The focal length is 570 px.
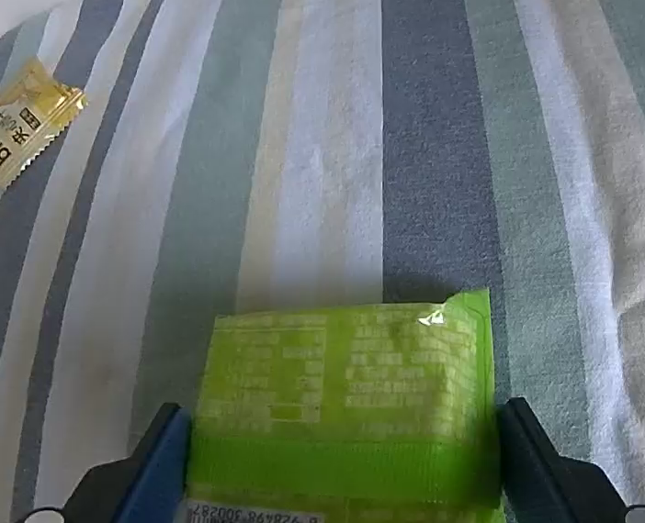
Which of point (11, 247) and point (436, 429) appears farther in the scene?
point (11, 247)

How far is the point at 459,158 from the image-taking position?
0.500 feet

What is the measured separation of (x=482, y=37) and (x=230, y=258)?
108 millimetres

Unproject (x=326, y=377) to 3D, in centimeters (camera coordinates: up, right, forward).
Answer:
(-2.2, 0.1, 10.8)

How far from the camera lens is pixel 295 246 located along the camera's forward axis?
0.512ft

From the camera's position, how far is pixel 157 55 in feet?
0.711

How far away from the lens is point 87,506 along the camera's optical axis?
0.260 feet

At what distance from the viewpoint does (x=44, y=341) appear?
0.555 feet

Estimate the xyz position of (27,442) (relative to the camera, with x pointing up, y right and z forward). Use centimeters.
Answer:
(-5.7, -9.3, 15.4)

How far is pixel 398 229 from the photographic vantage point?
148 millimetres

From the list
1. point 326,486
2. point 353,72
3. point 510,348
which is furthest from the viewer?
point 353,72

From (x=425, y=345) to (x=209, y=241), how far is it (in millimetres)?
82

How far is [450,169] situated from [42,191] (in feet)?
0.506

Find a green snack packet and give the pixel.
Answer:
(344, 394)

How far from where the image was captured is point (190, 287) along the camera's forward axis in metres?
0.160

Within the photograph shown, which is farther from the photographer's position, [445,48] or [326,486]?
[445,48]

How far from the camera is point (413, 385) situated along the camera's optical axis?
0.336ft

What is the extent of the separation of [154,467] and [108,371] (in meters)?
0.071
